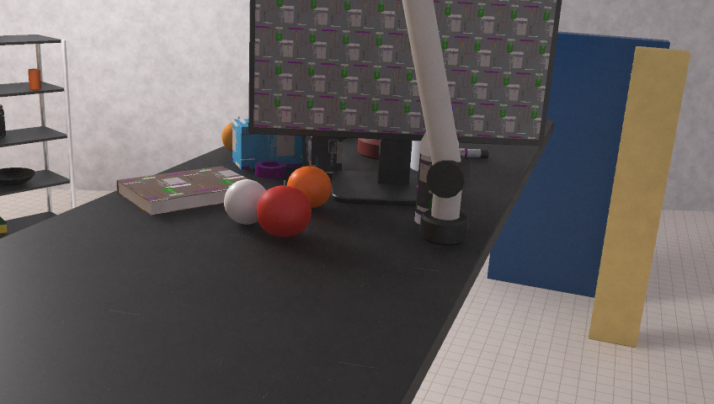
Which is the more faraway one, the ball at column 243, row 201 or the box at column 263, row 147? the box
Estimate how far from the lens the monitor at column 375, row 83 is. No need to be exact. 1.3m
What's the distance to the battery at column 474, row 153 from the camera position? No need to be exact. 1.6m
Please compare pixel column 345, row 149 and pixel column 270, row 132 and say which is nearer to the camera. pixel column 270, row 132
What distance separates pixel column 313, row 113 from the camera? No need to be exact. 1.3m
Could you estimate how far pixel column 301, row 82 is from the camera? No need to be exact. 1.3m
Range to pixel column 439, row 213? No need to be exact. 1.1m
